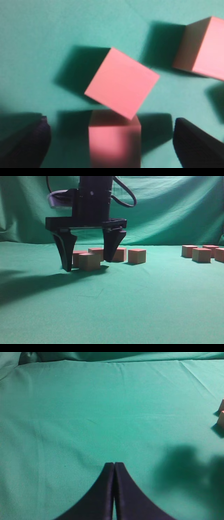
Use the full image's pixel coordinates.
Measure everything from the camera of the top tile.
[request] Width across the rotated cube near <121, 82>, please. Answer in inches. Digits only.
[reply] 1.2
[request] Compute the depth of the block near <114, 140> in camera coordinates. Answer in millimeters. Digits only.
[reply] 99
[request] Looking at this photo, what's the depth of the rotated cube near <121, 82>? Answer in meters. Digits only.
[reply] 0.095
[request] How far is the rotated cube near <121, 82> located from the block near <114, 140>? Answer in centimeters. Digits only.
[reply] 3.4
